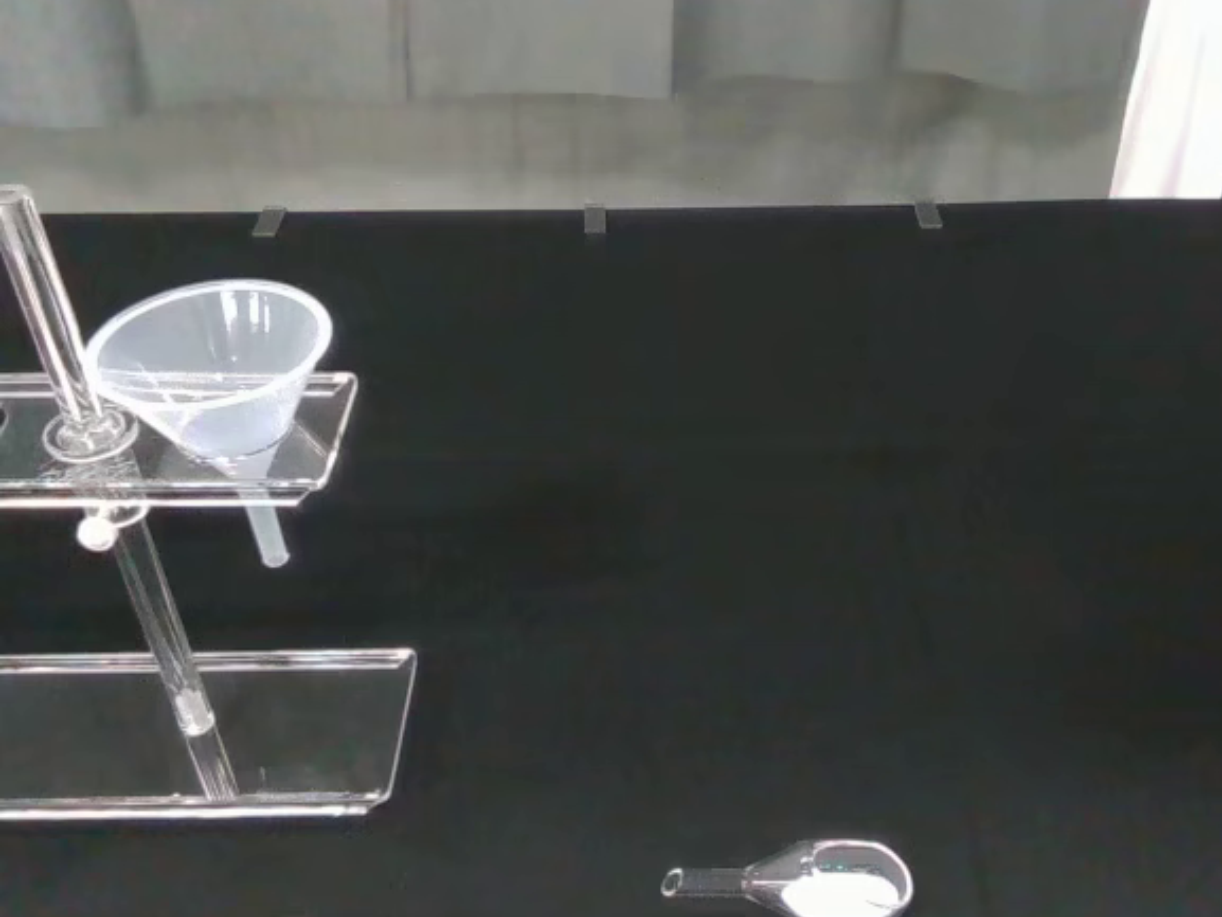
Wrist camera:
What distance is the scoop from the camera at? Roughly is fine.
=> 22 in
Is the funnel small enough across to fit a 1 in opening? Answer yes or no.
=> no
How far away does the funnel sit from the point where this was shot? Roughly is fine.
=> 20 in
